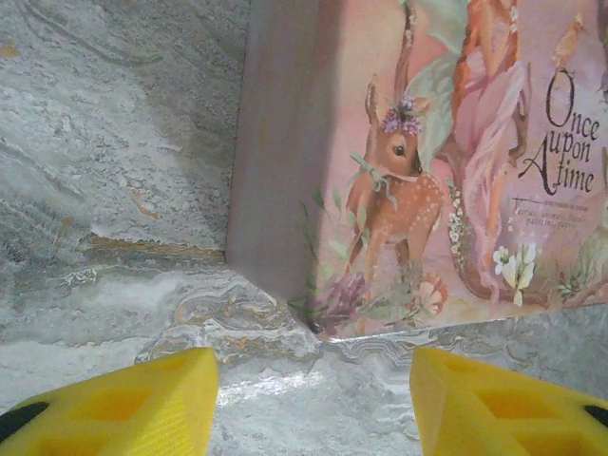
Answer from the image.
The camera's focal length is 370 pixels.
Camera distance of the surface at 475,141, in cm?

About 15.0 centimeters

Looking at this photo, would you say the surface at 583,332 is nearer to the camera than the surface at 543,88?

No

Could you estimate how far the surface at 377,365 is from the camera, in cm?

About 26.0 centimeters

Guess how far the surface at 37,267 is from the lens. (in cm)

About 15.0 centimeters

From the camera, how far is the surface at 390,316, in cm?

About 13.7 centimeters

